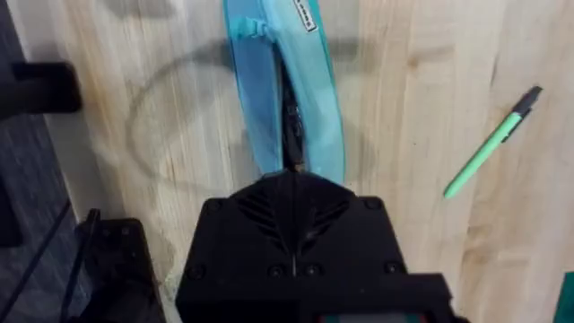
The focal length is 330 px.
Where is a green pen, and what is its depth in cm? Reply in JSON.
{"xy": [493, 144], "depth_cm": 34.9}
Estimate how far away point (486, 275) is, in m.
0.422
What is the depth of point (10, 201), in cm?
125.4
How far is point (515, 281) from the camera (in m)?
0.429
